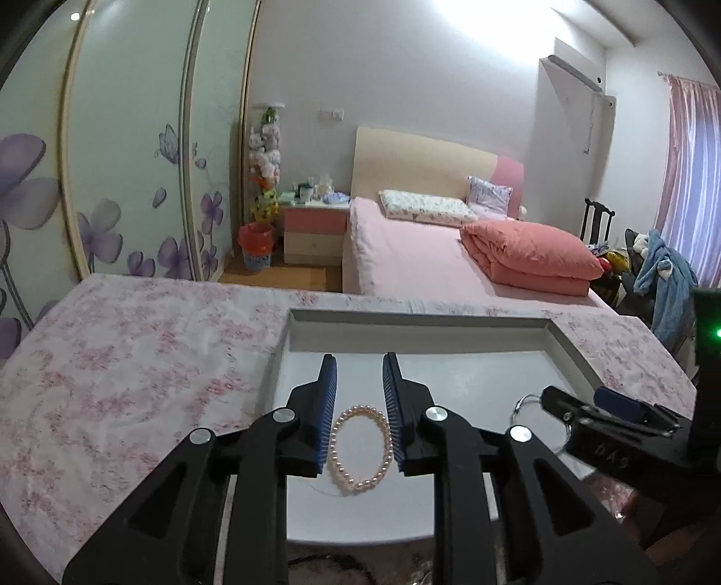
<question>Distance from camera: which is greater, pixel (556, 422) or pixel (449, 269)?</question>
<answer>pixel (449, 269)</answer>
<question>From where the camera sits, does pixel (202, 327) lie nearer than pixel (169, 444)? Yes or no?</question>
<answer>no</answer>
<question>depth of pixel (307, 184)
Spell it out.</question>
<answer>one thousand nine hundred forty-six millimetres</answer>
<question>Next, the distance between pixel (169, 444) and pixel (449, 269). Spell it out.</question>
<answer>one thousand two hundred five millimetres</answer>
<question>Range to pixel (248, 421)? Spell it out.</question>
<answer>one hundred eighty-seven millimetres</answer>
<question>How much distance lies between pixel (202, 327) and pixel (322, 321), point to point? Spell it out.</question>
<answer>one hundred thirty-six millimetres</answer>
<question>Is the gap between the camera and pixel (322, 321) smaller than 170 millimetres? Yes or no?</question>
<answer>no</answer>
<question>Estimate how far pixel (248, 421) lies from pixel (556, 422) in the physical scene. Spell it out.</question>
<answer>two hundred seventy-nine millimetres</answer>
